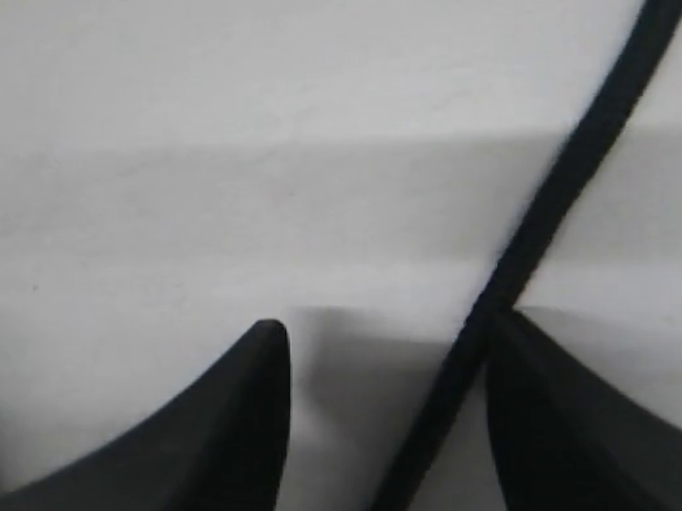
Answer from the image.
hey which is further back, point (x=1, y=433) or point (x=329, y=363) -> point (x=1, y=433)
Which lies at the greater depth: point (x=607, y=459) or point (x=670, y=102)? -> point (x=670, y=102)
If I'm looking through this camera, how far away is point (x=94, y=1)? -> around 14.0 cm
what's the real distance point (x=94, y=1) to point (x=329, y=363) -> around 9.3 cm
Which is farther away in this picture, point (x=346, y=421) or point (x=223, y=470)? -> point (x=346, y=421)
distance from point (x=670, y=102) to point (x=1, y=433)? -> around 15.6 cm
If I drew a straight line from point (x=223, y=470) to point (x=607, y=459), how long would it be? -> around 4.3 cm
